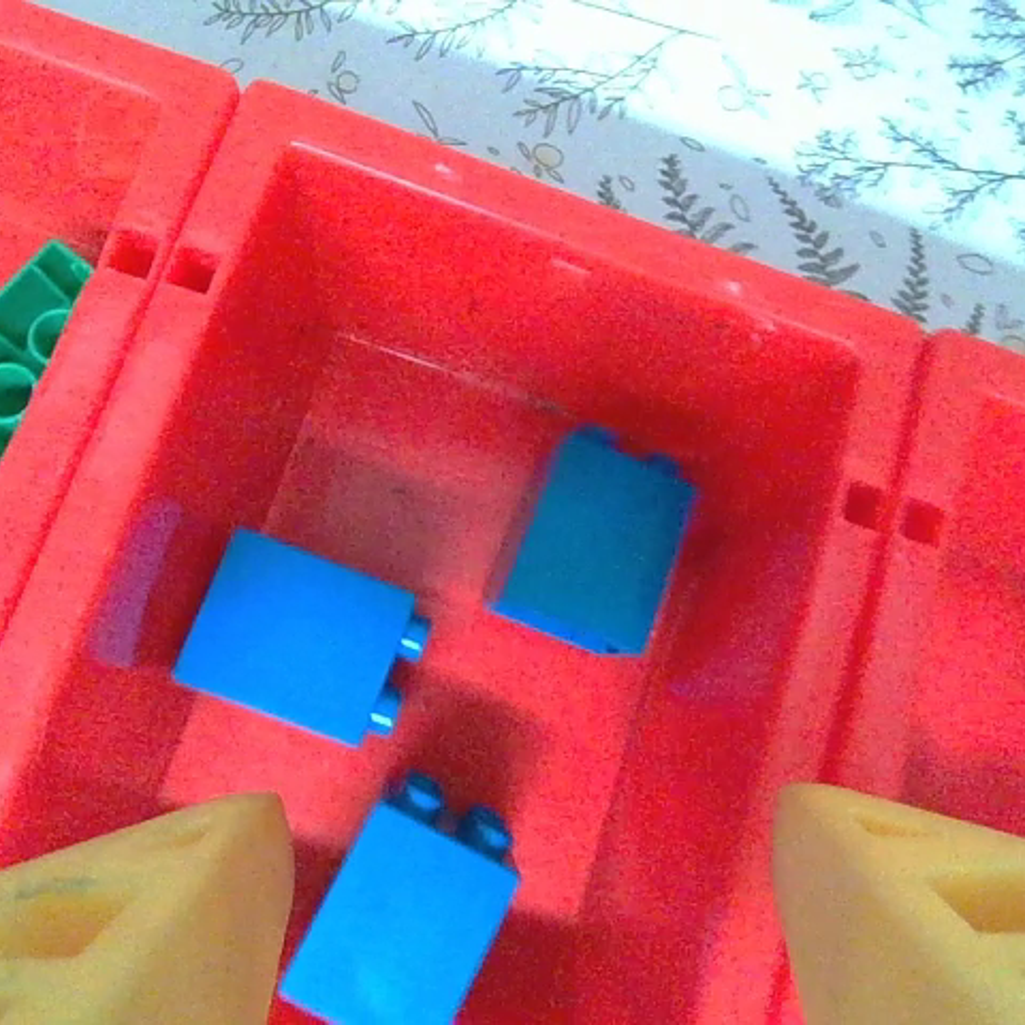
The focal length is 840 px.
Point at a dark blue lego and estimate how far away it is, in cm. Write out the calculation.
Pixel: (295, 639)
Edges: (204, 602), (389, 673)
Size in pixels = √((389 - 204)² + (673 - 602)²) = 198 px
Physical size ≈ 3.8 cm
Depth = focal length · physical size / size in pixels = 840 · 3.8 / 198 = 16.1 cm
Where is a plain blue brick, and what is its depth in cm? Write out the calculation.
Pixel: (586, 581)
Edges: (563, 640), (637, 460)
Size in pixels = √((637 - 563)² + (640 - 460)²) = 195 px
Physical size ≈ 4.1 cm
Depth = focal length · physical size / size in pixels = 840 · 4.1 / 195 = 17.7 cm
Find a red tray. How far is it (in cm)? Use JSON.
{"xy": [385, 319], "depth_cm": 18.7}
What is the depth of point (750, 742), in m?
0.13
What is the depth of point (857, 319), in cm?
14.0
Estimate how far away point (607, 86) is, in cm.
23.0
